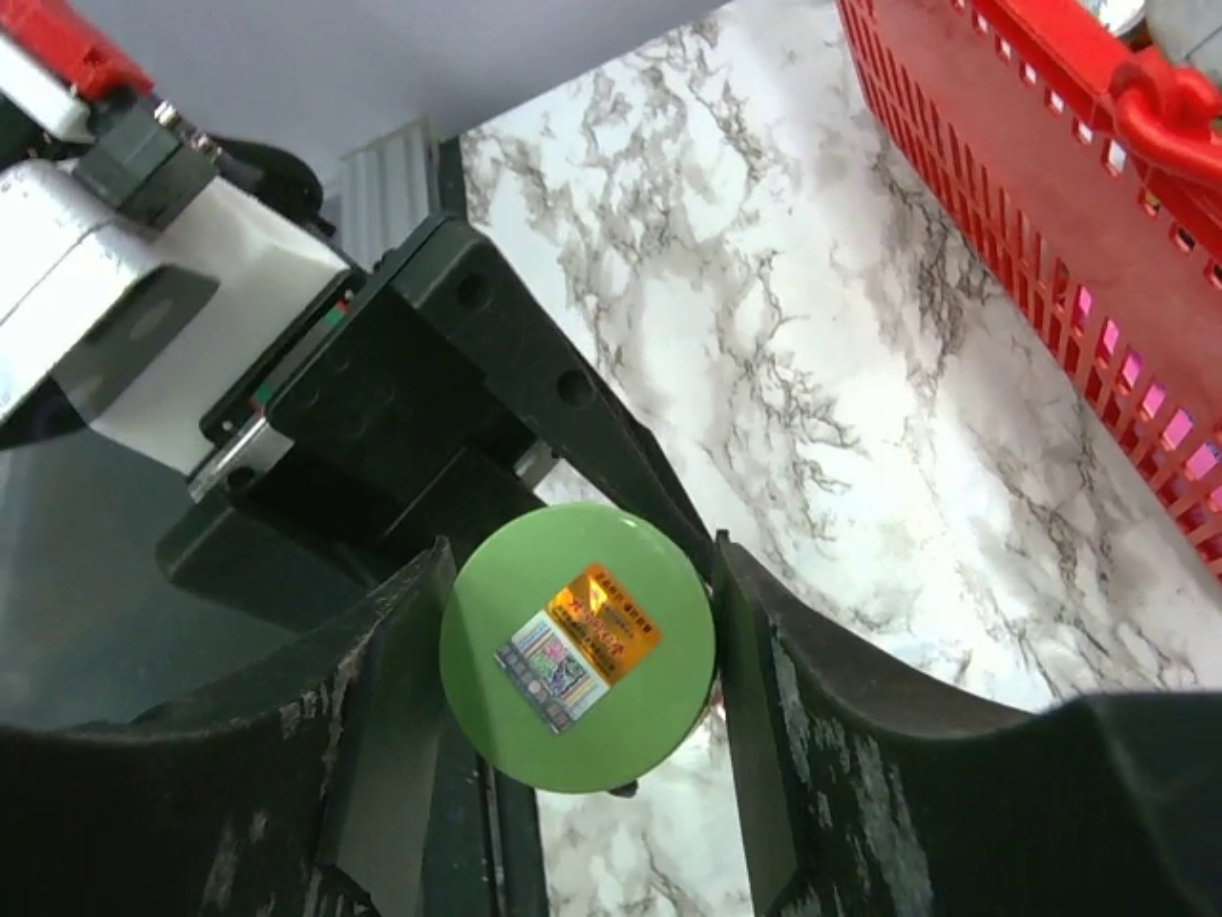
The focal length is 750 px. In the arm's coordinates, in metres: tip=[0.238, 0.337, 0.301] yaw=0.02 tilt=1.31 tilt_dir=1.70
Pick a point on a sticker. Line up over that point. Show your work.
Sticker: pixel (579, 648)
Going straight down, the gripper lands at: (585, 561)
Error right in the image ≈ 0.005 m
Error up in the image ≈ -0.019 m
Image right, in the arm's axes = (cos(yaw), sin(yaw)) = (cos(0.02), sin(0.02)) = (1.000, 0.020)
Image up, in the arm's axes = (-sin(yaw), cos(yaw)) = (-0.020, 1.000)
Move = error right * image right + error up * image up = 0.005 * (1.000, 0.020) + (-0.019) * (-0.020, 1.000) = (0.005, -0.019) m
Goal = tip + move = (0.238, 0.337) + (0.005, -0.019) = (0.243, 0.318) m
Distance to move = sqrt(0.005^2 + (-0.019)^2) = 0.01965 m
Lined up to begin with (within 0.02 m)? 0.01965 < 0.02, so yes
